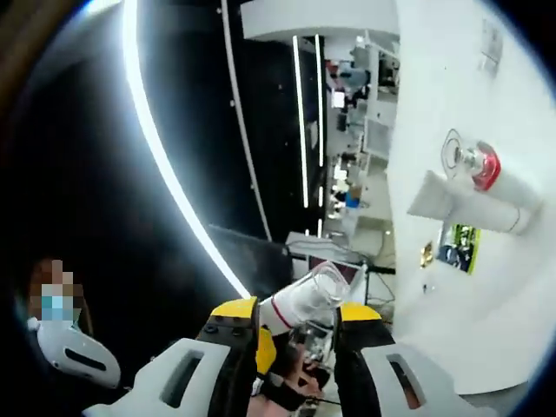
Please tell me the depth of point column 243, row 126 as seen from the camera.
A) 1.70 meters
B) 2.67 meters
C) 4.19 meters
B) 2.67 meters

What's the length of the vector from point column 235, row 184 to point column 342, row 141?
A) 5.68 meters
B) 2.76 meters
C) 3.96 meters
D) 1.92 meters
C) 3.96 meters

Which has the larger depth value, point column 342, row 141 or point column 235, row 184?
A) point column 235, row 184
B) point column 342, row 141
B) point column 342, row 141

How far is point column 274, row 222 from me, looking through this camera?
A) 4.69 meters
B) 7.95 meters
C) 13.49 meters
D) 2.77 meters
A) 4.69 meters

Which one is more distant from the lens: point column 345, row 218 or point column 237, row 163?
A) point column 345, row 218
B) point column 237, row 163
A) point column 345, row 218

